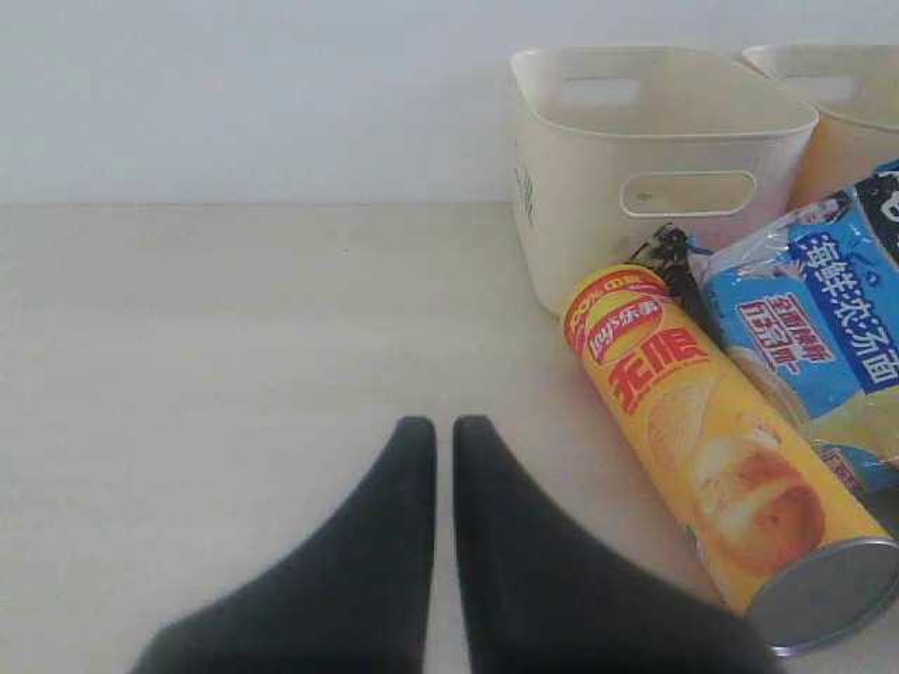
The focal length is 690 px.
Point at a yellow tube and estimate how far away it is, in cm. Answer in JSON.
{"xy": [718, 465], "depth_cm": 30.6}
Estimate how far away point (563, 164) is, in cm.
43.6
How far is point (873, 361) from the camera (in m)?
0.31
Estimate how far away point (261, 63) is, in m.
0.62
